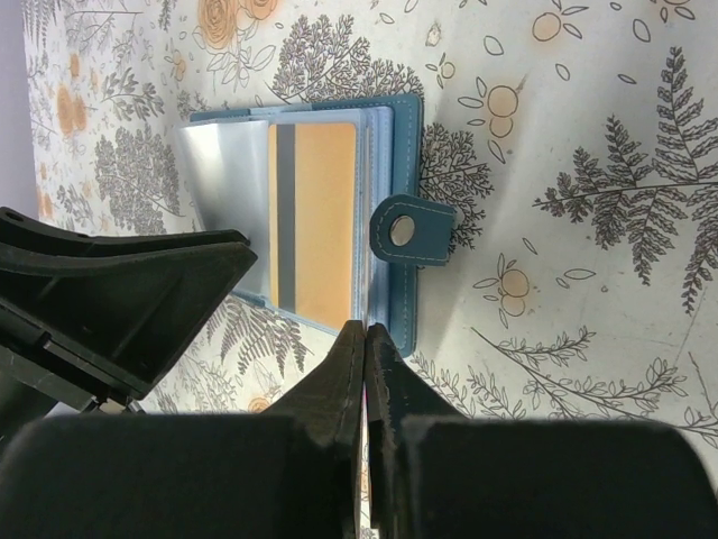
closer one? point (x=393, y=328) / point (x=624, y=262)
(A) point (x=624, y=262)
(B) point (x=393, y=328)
A
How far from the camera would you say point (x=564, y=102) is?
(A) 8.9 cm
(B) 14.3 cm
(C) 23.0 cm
B
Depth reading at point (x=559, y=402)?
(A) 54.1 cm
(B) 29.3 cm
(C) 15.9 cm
C
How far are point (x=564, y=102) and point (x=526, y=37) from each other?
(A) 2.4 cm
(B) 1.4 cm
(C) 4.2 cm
A
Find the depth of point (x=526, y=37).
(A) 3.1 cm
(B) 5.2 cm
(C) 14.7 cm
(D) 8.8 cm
C
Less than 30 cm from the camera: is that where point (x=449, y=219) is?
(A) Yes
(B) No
A
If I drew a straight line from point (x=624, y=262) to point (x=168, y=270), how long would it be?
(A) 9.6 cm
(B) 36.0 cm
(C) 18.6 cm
C
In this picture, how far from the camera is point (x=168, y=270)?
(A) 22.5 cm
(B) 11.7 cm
A
